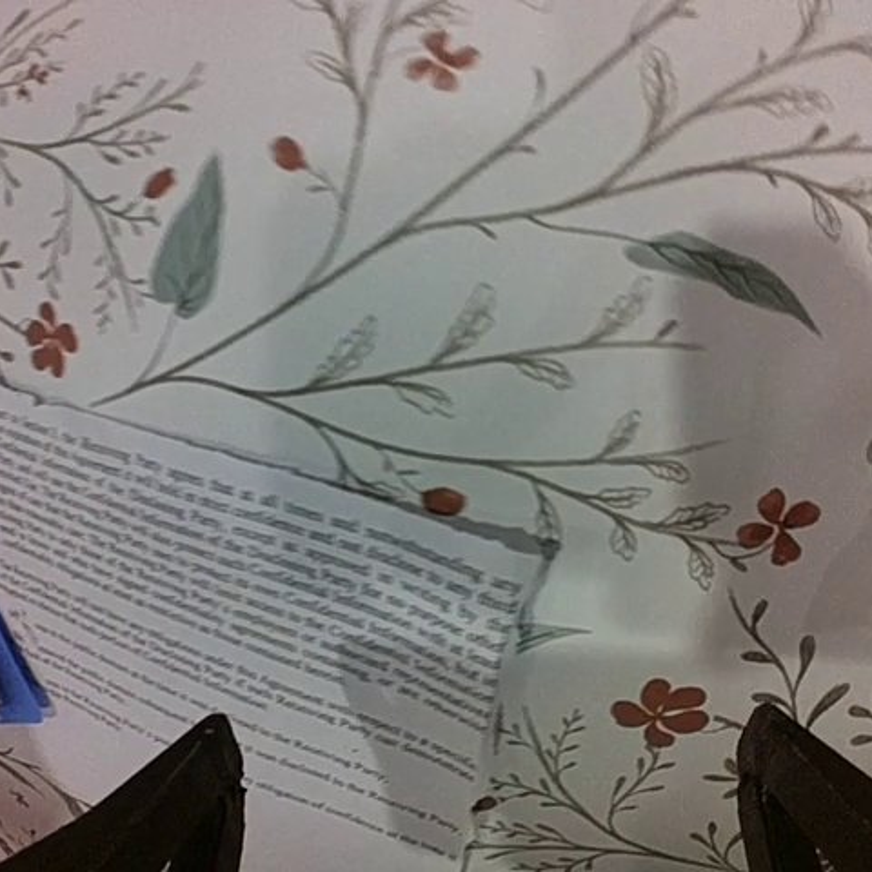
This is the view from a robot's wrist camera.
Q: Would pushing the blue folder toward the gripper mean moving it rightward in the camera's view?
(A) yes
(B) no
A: (A)
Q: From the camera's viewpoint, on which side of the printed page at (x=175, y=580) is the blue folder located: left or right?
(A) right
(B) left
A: (B)
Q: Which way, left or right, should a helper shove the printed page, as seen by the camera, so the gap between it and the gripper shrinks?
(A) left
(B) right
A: (B)
